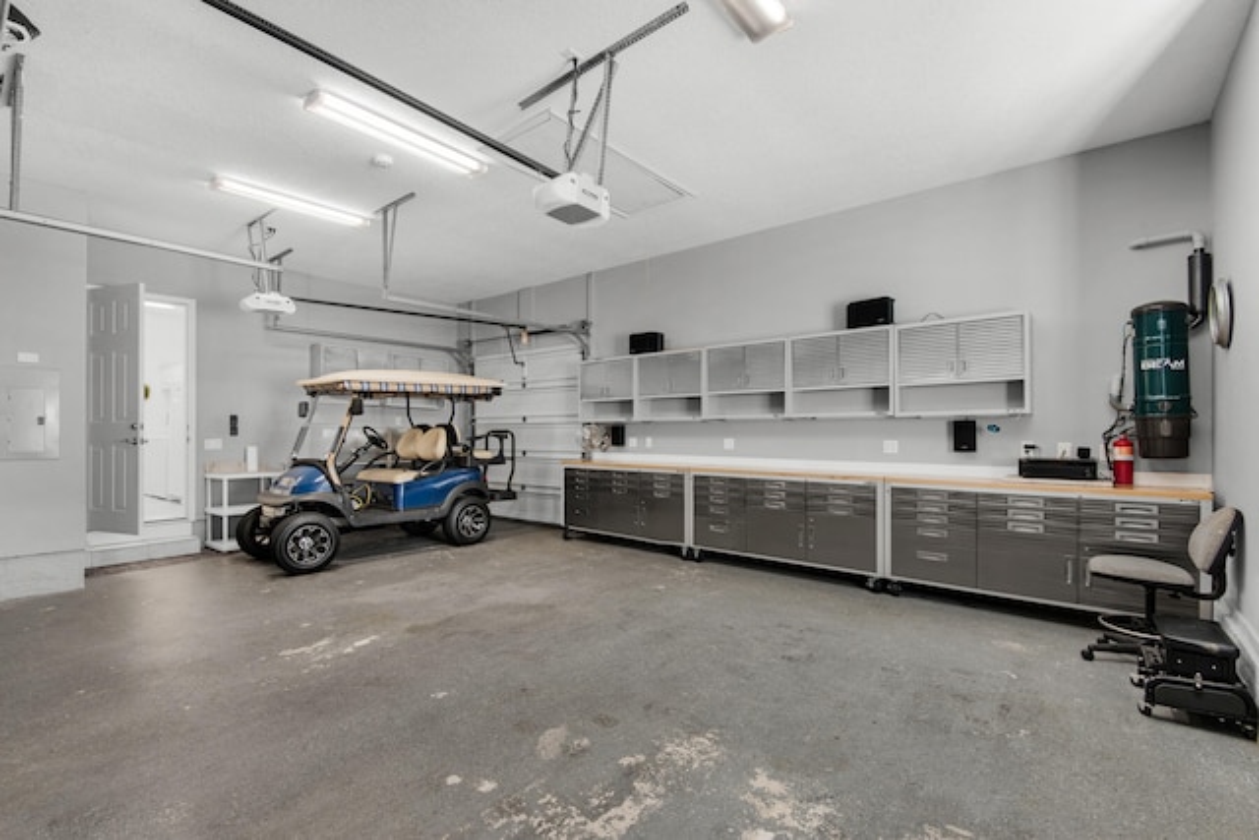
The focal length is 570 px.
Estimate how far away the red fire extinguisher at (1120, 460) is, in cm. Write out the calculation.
Edges: (1122, 433), (1122, 487)
Actual size ≈ 38.7 cm
Apparent size = 487 - 433 = 54 px
Distance = focal length * actual size / apparent size = 570 * 38.7 / 54 = 408.5 cm
